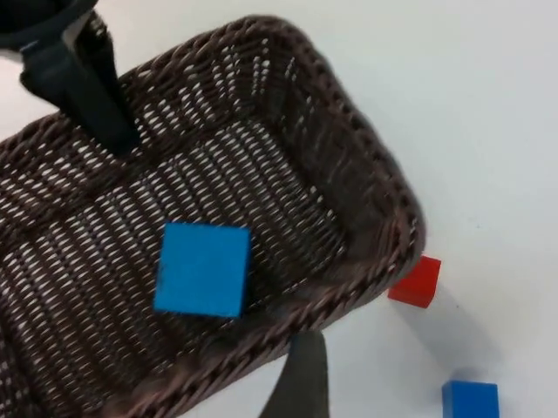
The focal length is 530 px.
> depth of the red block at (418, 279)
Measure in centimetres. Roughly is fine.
Approximately 37 centimetres.
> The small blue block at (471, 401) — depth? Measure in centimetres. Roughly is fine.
Approximately 33 centimetres.
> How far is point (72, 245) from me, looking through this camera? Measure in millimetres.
Approximately 413 millimetres.
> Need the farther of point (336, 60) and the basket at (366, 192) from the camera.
Point (336, 60).
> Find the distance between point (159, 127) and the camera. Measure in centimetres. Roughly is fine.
Approximately 40 centimetres.
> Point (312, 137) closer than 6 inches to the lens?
No.
